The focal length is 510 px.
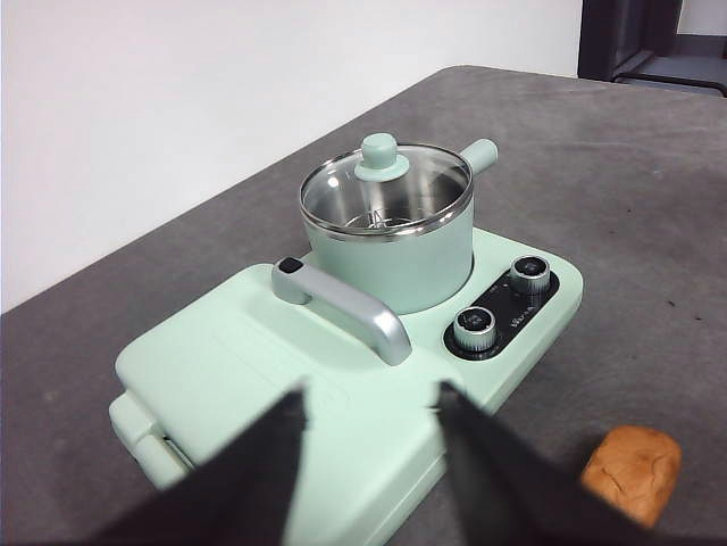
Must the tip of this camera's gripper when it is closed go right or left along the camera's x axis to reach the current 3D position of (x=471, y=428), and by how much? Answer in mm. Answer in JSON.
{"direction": "right", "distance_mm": 17}

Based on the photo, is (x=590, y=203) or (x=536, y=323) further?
(x=590, y=203)

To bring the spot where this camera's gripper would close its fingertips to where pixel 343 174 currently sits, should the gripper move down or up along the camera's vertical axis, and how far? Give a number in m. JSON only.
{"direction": "up", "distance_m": 0.127}

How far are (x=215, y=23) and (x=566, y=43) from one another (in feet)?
3.730

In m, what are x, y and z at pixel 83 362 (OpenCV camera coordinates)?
(-0.307, 0.094, 0.552)

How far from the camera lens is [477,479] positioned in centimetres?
8.8

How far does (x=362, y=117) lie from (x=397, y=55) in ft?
0.495

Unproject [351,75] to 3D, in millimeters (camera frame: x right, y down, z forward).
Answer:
(-37, -359, 938)

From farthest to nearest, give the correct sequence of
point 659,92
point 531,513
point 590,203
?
point 659,92 > point 590,203 > point 531,513

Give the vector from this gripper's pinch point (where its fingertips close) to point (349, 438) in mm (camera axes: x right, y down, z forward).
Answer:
(-16, 75, 206)

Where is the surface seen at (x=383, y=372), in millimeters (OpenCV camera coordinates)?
(8, 70, 366)

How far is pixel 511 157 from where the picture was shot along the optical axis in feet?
2.518

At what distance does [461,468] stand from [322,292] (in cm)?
29.8

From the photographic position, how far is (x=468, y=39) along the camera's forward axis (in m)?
1.151

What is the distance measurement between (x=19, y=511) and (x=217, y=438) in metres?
0.219

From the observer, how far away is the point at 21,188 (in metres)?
0.615

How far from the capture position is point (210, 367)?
39.6 cm

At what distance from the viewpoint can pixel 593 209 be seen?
2.082ft

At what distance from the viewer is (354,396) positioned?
13.93 inches

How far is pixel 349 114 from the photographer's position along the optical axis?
96.6cm

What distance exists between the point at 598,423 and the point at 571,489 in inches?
14.76

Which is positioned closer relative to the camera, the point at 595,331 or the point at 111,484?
the point at 111,484

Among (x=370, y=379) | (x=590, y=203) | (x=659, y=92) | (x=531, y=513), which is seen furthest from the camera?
(x=659, y=92)

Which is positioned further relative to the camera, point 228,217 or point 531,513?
point 228,217

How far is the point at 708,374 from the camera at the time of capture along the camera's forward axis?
429 mm

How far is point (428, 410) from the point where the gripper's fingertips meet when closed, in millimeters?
225

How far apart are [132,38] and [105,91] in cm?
7.5
